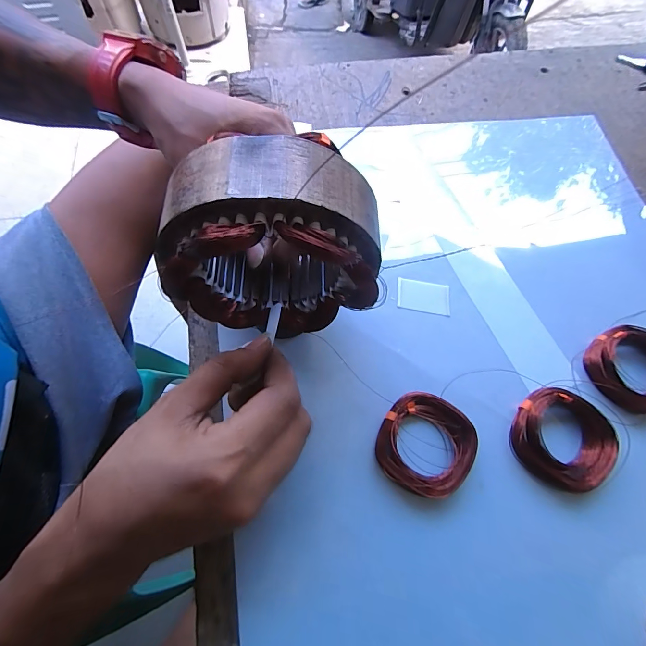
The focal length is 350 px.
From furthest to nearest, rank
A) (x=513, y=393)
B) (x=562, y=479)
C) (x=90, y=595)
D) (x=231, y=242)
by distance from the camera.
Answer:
(x=513, y=393), (x=562, y=479), (x=90, y=595), (x=231, y=242)

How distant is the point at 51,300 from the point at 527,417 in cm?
48.9

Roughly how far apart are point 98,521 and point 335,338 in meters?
0.176

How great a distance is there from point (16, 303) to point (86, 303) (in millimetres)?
66

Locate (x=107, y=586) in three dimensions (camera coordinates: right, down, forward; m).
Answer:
(-0.108, 0.132, 0.176)

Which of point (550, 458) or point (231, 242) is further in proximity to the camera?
point (550, 458)

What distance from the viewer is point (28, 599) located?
0.548ft

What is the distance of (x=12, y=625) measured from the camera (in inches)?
6.59

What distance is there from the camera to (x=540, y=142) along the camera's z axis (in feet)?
1.214

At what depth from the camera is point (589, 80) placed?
1.370 feet

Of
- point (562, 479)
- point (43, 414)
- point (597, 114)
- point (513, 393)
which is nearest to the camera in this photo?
point (562, 479)

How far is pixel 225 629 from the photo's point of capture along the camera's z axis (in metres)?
0.204

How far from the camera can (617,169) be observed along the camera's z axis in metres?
0.359

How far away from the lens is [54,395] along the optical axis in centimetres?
37.4

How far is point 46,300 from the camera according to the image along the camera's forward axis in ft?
1.317

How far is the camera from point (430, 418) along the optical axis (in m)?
0.247

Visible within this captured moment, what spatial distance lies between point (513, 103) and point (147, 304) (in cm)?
93.0

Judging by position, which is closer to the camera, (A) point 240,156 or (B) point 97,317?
(A) point 240,156

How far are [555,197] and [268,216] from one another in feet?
1.065

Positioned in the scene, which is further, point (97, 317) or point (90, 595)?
point (97, 317)

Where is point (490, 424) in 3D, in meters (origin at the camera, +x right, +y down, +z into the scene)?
(0.122, 0.074, 0.255)

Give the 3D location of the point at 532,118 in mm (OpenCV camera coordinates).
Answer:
(231, -226, 387)

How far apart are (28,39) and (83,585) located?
1.107ft
